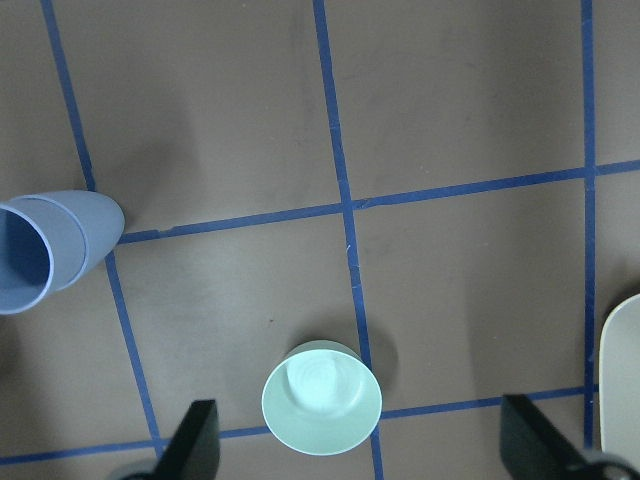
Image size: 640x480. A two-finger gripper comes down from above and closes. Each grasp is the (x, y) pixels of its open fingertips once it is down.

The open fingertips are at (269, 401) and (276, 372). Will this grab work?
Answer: No

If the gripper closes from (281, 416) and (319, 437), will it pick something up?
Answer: No

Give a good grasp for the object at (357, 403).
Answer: [[255, 386], [289, 387]]

